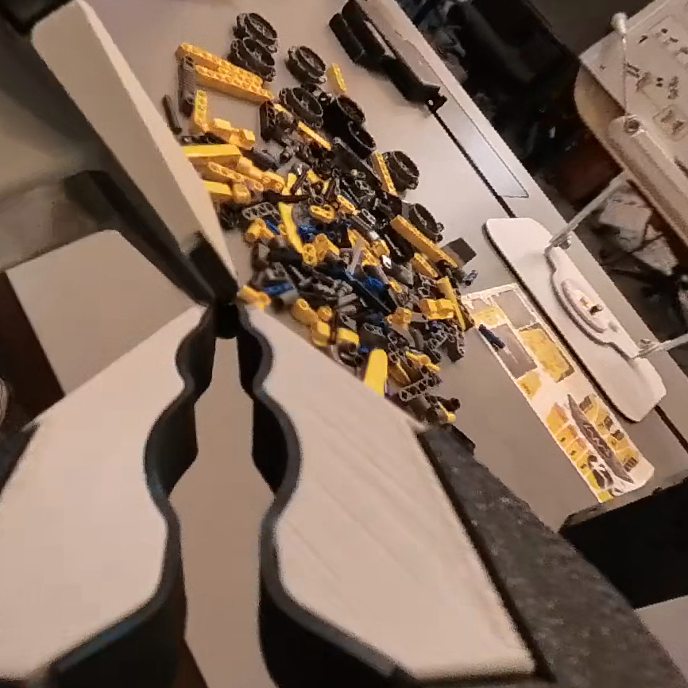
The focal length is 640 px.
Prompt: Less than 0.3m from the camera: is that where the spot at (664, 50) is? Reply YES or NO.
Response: NO.

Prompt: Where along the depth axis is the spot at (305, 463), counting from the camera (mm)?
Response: The spot at (305, 463) sits about 91mm away.

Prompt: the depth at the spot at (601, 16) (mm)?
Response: It's about 563mm away.

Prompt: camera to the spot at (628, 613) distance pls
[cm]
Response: Roughly 7.6cm from the viewpoint.

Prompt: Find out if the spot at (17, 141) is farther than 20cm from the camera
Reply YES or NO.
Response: NO.

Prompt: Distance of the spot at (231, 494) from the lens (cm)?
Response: About 25.0cm.

